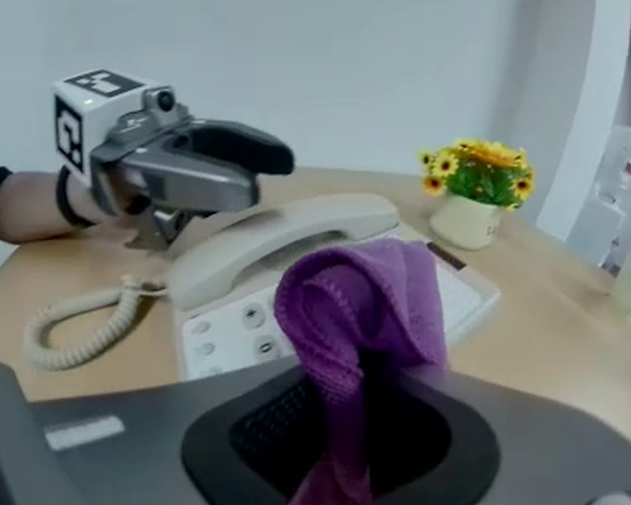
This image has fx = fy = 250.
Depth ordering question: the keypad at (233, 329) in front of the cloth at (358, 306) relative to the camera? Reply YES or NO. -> NO
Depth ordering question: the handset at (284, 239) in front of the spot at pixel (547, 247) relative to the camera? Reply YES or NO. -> YES
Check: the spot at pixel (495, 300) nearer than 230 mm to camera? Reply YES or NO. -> YES
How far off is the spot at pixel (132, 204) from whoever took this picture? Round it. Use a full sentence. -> The camera sees the spot at pixel (132, 204) at a depth of 19 cm.
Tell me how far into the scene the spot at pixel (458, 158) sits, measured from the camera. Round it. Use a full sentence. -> From where the picture was taken, the spot at pixel (458, 158) is about 31 cm away.
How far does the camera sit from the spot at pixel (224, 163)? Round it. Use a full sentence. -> The depth of the spot at pixel (224, 163) is 15 cm.
